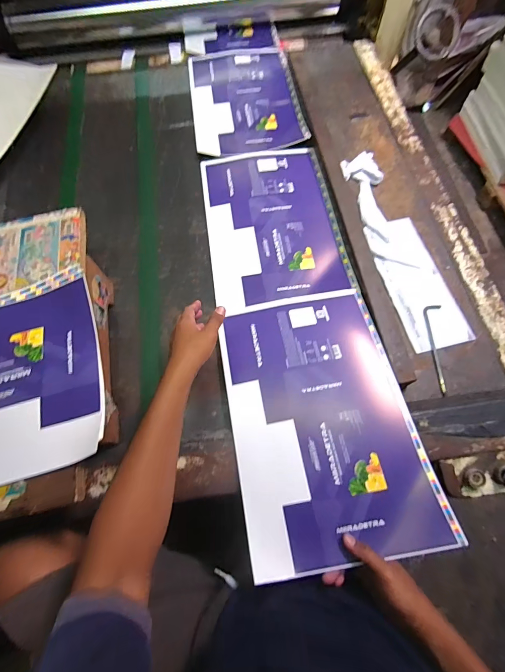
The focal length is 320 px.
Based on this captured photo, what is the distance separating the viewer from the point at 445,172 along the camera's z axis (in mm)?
1876

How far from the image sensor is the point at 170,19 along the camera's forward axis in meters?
1.005

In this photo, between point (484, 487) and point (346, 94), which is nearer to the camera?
point (484, 487)

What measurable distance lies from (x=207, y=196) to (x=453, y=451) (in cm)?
72.7

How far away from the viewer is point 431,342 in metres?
0.611

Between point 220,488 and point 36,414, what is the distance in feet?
0.957

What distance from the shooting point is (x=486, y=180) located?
1.698 metres

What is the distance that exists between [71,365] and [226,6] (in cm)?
124.2

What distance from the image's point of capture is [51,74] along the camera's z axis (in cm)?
80.8

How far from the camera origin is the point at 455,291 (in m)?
0.652

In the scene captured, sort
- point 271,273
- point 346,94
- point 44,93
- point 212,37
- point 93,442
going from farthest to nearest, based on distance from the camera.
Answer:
point 212,37 > point 346,94 > point 44,93 > point 271,273 > point 93,442

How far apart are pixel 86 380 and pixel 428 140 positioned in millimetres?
2374

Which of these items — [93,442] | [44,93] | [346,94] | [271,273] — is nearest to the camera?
[93,442]

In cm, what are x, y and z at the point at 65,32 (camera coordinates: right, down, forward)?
(-58.4, -94.6, 99.7)

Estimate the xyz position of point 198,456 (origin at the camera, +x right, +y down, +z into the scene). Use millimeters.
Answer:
(-90, 201, 534)

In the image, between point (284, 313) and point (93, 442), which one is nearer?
point (93, 442)

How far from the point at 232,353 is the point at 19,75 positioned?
87.7 centimetres

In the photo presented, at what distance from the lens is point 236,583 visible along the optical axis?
48.7 cm

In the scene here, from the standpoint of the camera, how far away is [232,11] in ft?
3.355

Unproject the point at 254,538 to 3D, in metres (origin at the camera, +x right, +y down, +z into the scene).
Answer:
(0.003, 0.295, 0.465)

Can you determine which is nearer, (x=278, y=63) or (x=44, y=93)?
(x=44, y=93)

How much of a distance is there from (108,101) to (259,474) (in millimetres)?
1075

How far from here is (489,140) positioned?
165.0 cm
